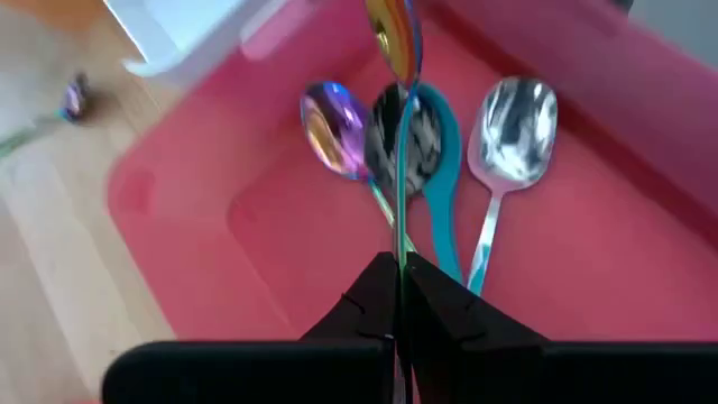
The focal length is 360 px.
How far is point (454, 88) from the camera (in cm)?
18.8
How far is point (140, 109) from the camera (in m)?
0.250
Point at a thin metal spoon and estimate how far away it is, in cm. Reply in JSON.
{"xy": [509, 149], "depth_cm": 15.9}
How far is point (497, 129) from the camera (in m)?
0.160
